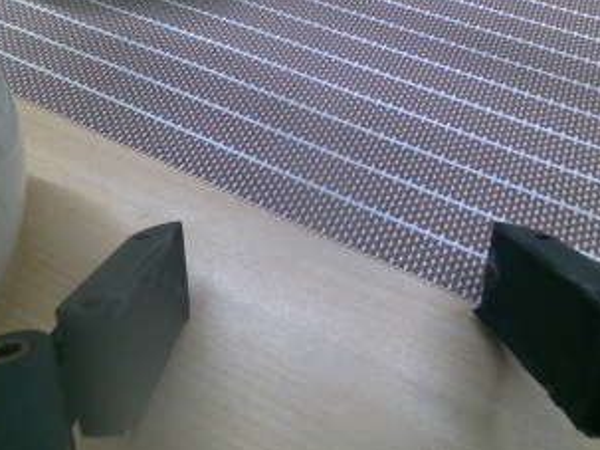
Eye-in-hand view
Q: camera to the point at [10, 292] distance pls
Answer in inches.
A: 4.2 in.
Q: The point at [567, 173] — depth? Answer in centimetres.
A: 12.4 cm.
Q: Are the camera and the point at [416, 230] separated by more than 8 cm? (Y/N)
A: Y.
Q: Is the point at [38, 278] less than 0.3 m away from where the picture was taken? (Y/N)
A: Y.
